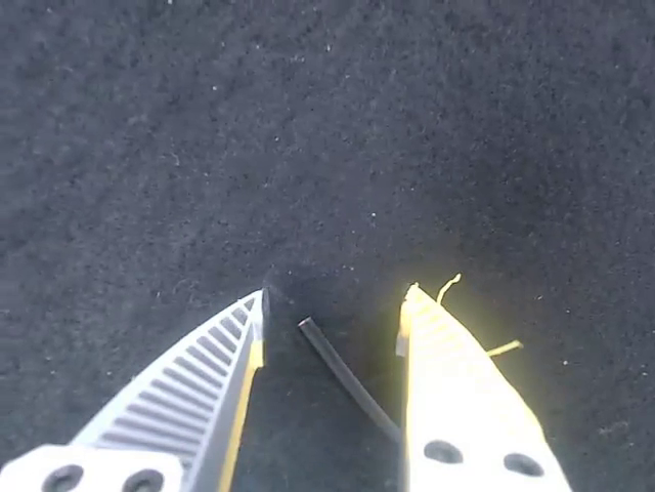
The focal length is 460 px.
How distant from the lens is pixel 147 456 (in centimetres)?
7.1

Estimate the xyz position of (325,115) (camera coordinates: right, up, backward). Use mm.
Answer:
(3, 34, -128)

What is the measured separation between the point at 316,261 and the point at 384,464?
0.220 ft

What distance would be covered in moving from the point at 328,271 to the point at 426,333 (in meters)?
0.04

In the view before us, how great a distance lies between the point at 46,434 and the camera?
126mm

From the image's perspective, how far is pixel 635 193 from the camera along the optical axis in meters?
0.15

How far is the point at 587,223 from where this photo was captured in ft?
0.47

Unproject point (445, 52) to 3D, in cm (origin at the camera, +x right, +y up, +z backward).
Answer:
(3.6, 5.2, -13.1)

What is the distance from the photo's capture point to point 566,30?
0.447 ft

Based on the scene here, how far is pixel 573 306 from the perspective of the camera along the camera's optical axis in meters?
0.15

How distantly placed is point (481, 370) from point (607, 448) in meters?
0.10

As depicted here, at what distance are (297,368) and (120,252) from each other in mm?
59

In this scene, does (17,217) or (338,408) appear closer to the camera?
(17,217)

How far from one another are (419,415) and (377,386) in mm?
59

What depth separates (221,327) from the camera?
0.11 m

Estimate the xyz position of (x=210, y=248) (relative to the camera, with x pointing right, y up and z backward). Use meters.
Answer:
(-0.029, -0.002, -0.128)

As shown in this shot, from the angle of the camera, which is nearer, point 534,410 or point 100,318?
point 100,318

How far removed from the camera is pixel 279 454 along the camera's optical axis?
138 millimetres

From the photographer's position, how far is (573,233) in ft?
0.47

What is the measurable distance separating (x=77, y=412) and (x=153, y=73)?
92 millimetres
